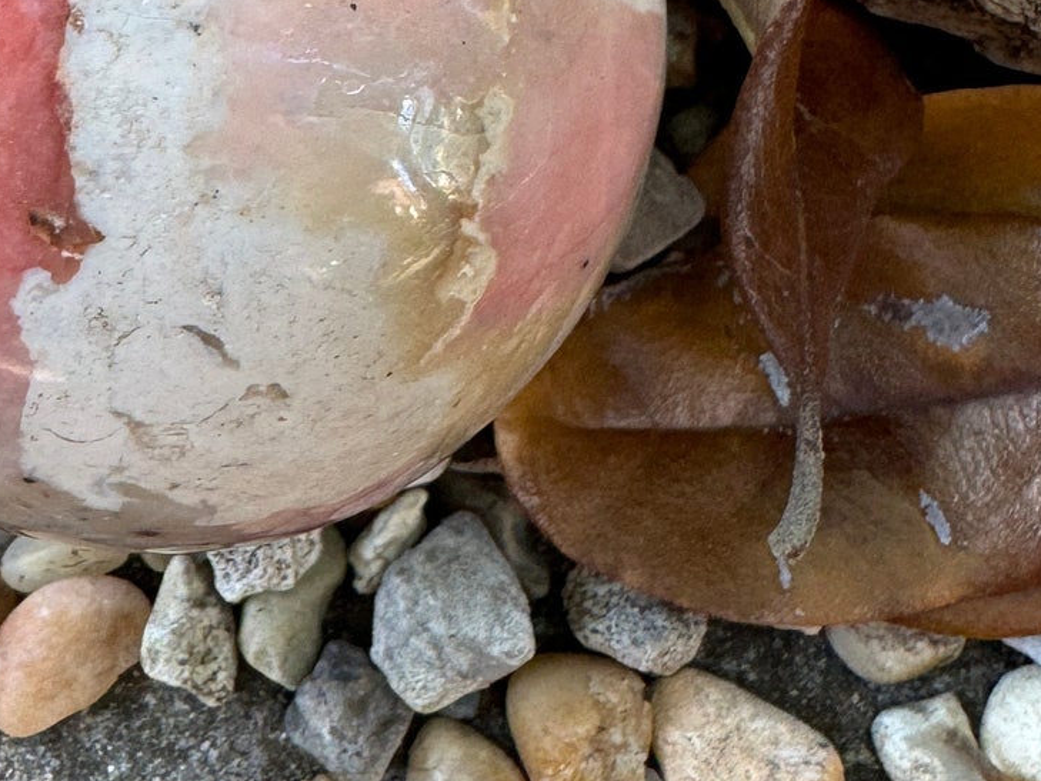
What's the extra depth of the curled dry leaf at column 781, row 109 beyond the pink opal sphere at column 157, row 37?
Estimated 27 millimeters.

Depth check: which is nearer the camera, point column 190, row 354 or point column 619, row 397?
Point column 190, row 354.

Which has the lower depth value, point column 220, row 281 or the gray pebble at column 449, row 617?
That's point column 220, row 281.

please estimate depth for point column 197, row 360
About 146 millimeters.

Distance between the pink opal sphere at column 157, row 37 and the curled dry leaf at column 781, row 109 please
Around 46 millimeters.

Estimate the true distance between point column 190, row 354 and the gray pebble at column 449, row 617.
49 millimeters or so.

